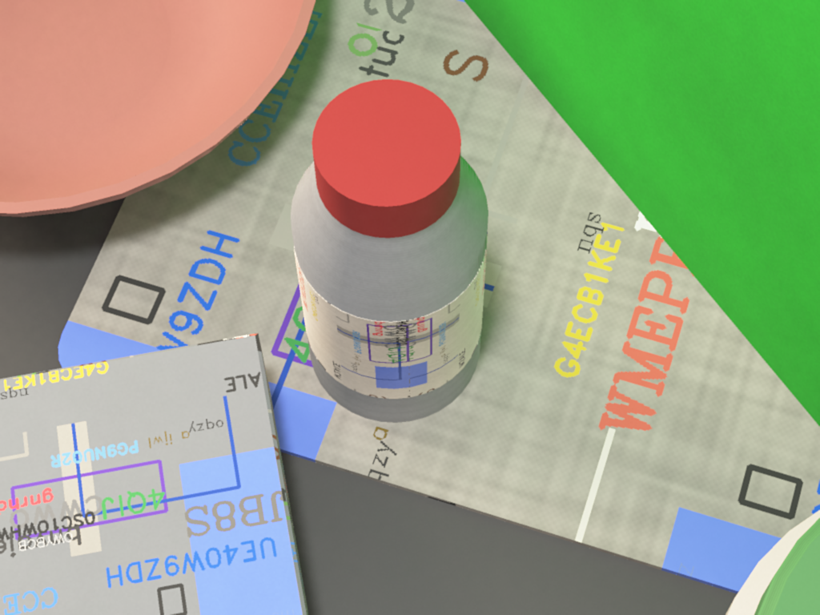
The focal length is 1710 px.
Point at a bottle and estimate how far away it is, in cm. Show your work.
Position in the image: (391, 252)
Edges: (295, 251), (486, 251)
Apparent span = 486 - 295 = 191 px
Real span ≈ 4.1 cm
Depth = focal length × real span / apparent span = 1710 × 4.1 / 191 = 36.7 cm
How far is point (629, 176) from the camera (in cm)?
44.0
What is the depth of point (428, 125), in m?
0.346
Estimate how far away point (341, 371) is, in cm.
40.2
